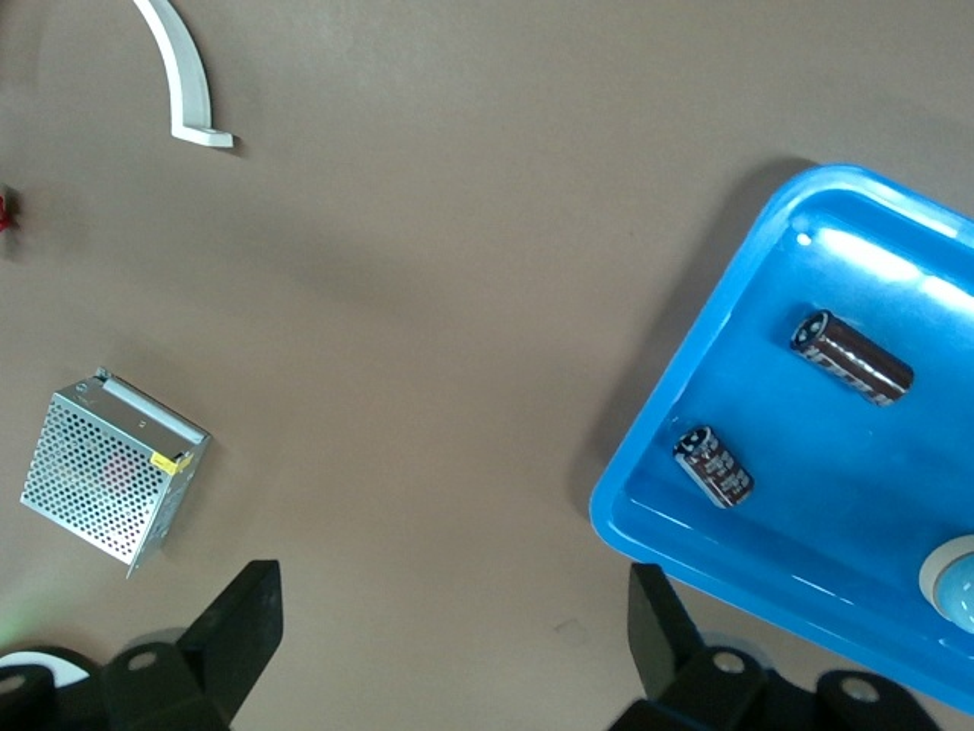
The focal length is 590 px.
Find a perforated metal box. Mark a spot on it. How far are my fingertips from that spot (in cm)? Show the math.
Where the fingertips would meet: pixel (454, 595), depth ~ 16.4 cm
Perforated metal box: pixel (116, 457), depth ~ 41.5 cm
Forward = object depth - fingertip depth = 41.5 - 16.4 = 25.1 cm
Right of the fingertips ~ -25.6 cm
Down from the fingertips ~ -0.2 cm
Total distance = sqrt(forward**2 + right**2 + down**2) = sqrt(25.1**2 + (-25.6)**2 + (-0.2)**2) = 35.9 cm
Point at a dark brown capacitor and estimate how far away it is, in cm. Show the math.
Position in the image: (824, 338)
Edge pixels: (801, 324), (903, 393)
Size in the image = sqrt((903 - 801)**2 + (393 - 324)**2) = 123 px
True size ~ 6.6 cm
Depth = focal length * true size / size in the image = 590 * 6.6 / 123 = 31.7 cm
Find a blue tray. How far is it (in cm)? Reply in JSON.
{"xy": [863, 486], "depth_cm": 38.3}
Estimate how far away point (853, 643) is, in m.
0.388
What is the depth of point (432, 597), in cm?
46.4
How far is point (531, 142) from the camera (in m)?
0.344
